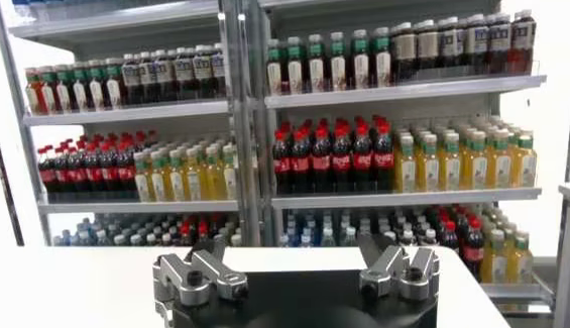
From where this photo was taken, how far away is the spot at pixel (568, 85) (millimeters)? 1382
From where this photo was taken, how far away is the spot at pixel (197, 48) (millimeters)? 1214
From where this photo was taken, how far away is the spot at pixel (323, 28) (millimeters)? 1372
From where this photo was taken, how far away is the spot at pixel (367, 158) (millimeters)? 1142
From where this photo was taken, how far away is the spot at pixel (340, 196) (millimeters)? 1162
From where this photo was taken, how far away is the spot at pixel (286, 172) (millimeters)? 1195
